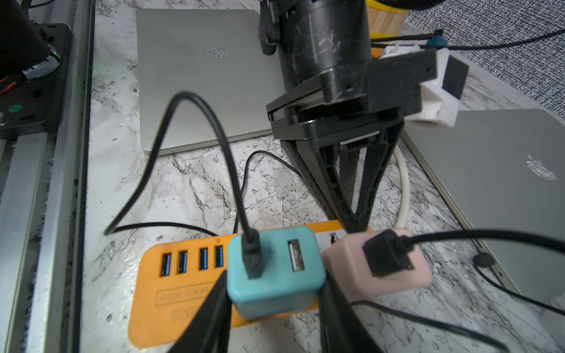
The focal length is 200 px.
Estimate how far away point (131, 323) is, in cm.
9.9
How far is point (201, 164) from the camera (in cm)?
19.9
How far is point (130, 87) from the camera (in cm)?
24.7
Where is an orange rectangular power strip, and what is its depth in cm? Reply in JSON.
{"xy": [181, 267], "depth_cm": 11.4}
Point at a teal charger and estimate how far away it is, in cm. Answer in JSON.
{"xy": [289, 283], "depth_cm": 7.5}
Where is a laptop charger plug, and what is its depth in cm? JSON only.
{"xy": [369, 262], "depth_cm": 9.0}
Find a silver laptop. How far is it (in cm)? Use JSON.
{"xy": [199, 48], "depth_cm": 30.2}
